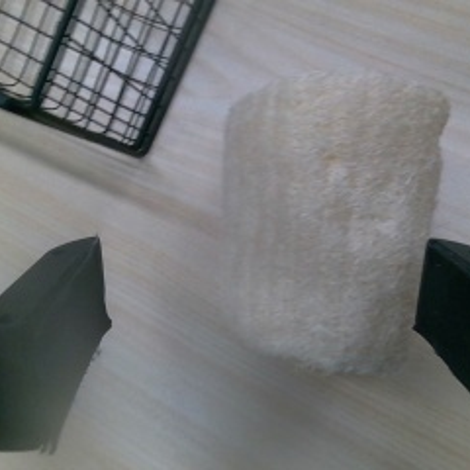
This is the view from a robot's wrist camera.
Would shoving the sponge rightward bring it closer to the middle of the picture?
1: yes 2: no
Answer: 2
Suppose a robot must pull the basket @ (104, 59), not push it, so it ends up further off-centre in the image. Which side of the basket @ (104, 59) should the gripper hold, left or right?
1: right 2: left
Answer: 2
